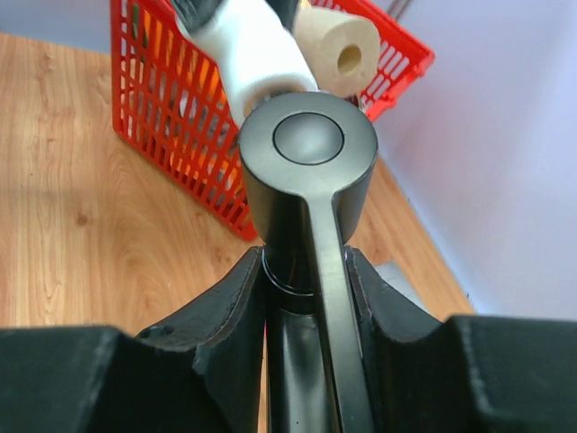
Q1. Determine the distance from the surface at (180, 357) to the surface at (134, 181). Answer in inches. Number only.
A1. 20.3

Q2. Distance from the surface at (225, 296) to the surface at (529, 254), in inches? Number only.
A2. 25.9

Q3. Assess if the surface at (180, 357) is at a larger distance from the camera than the surface at (225, 296).
A3. no

Q4. Checking: how far is the surface at (149, 74) from my camera right now, in inches? Number only.
A4. 17.4

Q5. quick check: the surface at (298, 152) or the surface at (448, 214) closer to cam?
A5. surface at (298, 152)

Q6. Which of the surface at (529, 254) and the surface at (134, 181) is at the front, depth-wise?
A6. surface at (134, 181)

Q7. How far does the surface at (149, 74) sit from the surface at (448, 214), in inches? Number only.
A7. 22.6

